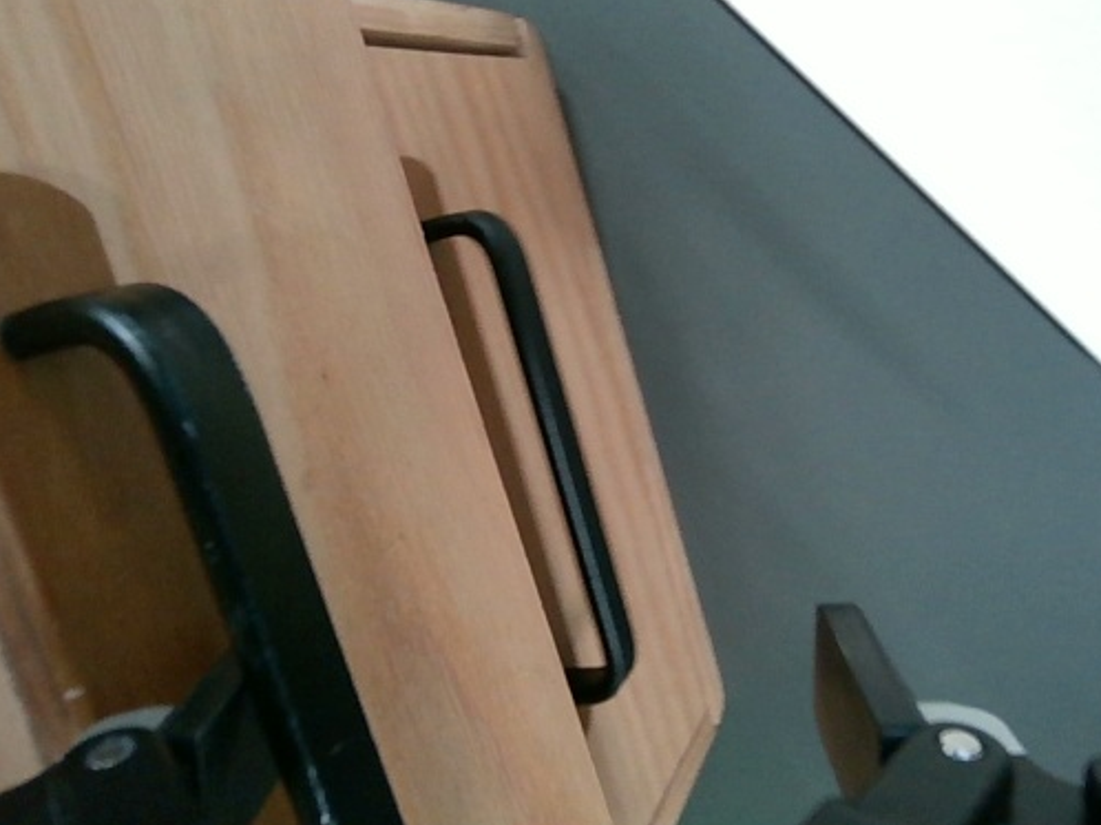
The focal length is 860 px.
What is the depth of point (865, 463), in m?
0.365
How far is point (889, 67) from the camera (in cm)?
32.0
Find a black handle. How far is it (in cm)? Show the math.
Position in the image: (173, 354)
Edge pixels: (85, 296), (397, 807)
Span in pixels = sqrt((397 - 85)^2 + (807 - 296)^2) = 599 px
Real span ≈ 9.0 cm
Distance from the camera = focal length * real span / span in pixels = 860 * 9.0 / 599 = 12.9 cm
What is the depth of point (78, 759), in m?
0.095
